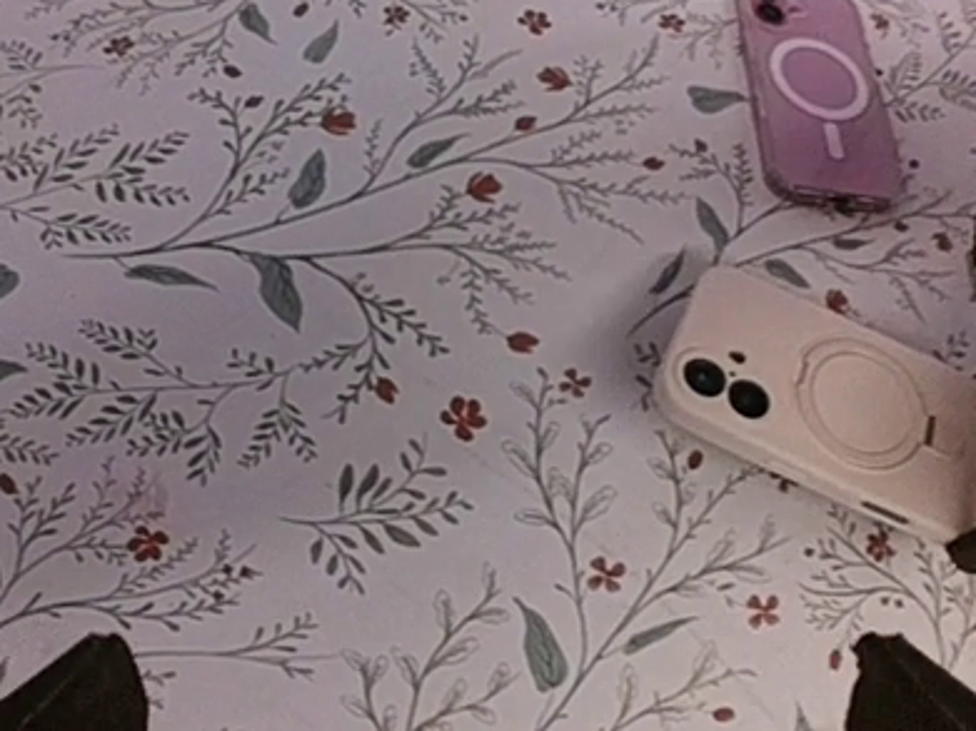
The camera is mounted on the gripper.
Reading the photo right to left like a line of Arabic text, do you come to the purple cased phone before or after the photo's centre?
=> before
Is it false that the purple cased phone sits right of the photo's centre?
=> no
To push the beige case at pixel (872, 425) off the nearer of the photo's left and right edges, which side of it do I poke, right or left?
=> left
